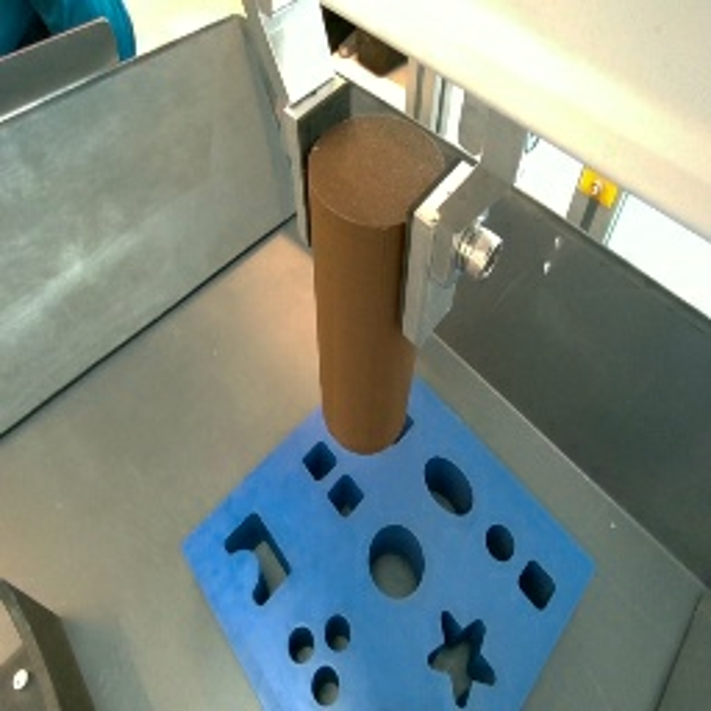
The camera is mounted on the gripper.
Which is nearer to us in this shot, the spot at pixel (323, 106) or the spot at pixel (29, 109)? spot at pixel (323, 106)
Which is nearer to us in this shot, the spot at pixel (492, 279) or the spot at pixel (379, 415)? spot at pixel (379, 415)
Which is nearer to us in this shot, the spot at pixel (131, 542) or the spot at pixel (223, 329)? spot at pixel (131, 542)
